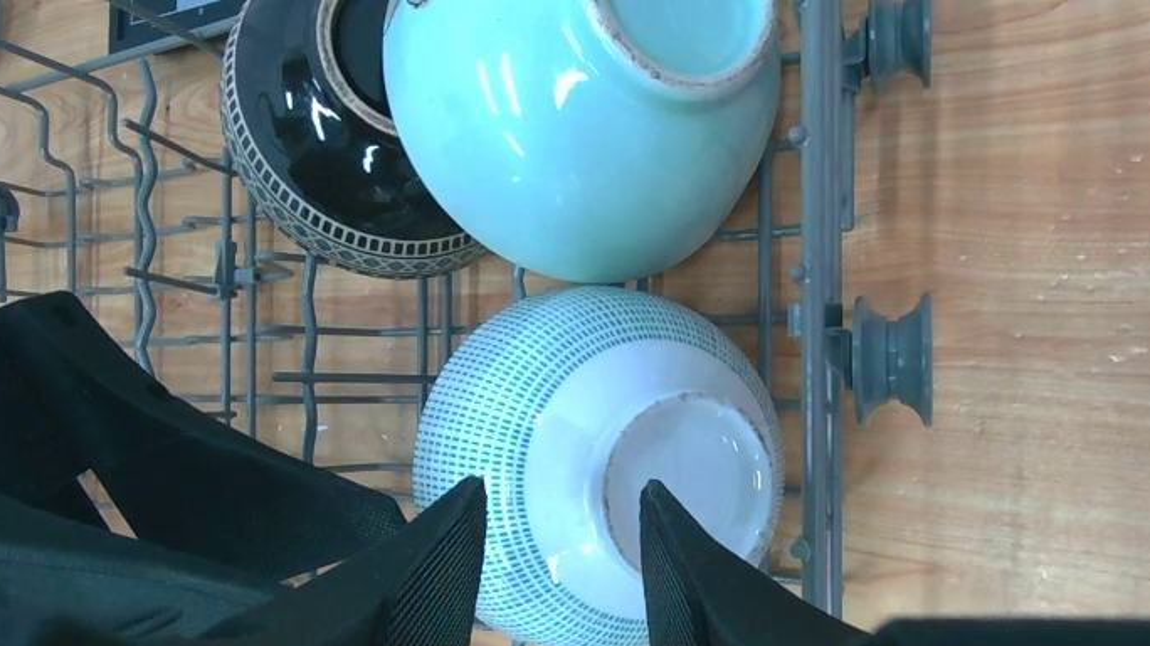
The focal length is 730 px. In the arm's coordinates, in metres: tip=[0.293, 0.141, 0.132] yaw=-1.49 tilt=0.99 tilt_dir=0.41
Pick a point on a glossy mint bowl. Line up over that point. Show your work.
Glossy mint bowl: pixel (584, 108)
Spot straight below the gripper: (595, 489)
Offset right in the picture ≈ -0.003 m
Offset up in the picture ≈ 0.089 m
Picture right, in the arm's axes = (cos(yaw), sin(yaw)) = (cos(-1.49), sin(-1.49)) = (0.081, -0.997)
Picture up, in the arm's axes = (-sin(yaw), cos(yaw)) = (0.997, 0.081)
Move = offset right · picture right + offset up · picture up = -0.003 · (0.081, -0.997) + 0.089 · (0.997, 0.081) = (0.088, 0.010) m
Target = tip + move = (0.293, 0.141) + (0.088, 0.010) = (0.381, 0.151) m
Distance to move = √(0.088² + 0.010²) = 0.089 m
Lined up to begin with (within 0.02 m)? 0.089 ≥ 0.02, so no
